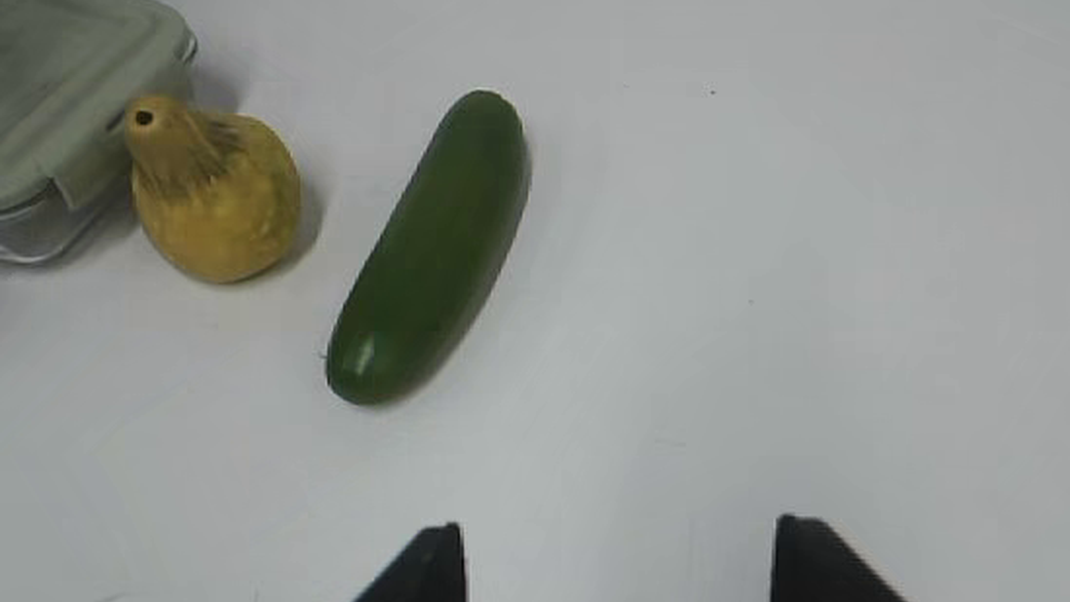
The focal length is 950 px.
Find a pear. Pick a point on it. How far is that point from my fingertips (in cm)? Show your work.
Where the fingertips would meet: at (618, 589), depth ≈ 12.1 cm
Pear: at (215, 180), depth ≈ 38.7 cm
Forward = object depth - fingertip depth = 38.7 - 12.1 = 26.6 cm
Right of the fingertips ≈ -16.5 cm
Down from the fingertips ≈ -11.0 cm
Straight-line distance = sqrt(forward^2 + right^2 + down^2) = sqrt(26.6^2 + (-16.5)^2 + (-11.0)^2) = 33.2 cm
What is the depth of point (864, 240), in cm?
47.2
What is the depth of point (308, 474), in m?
0.382
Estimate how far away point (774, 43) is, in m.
0.558
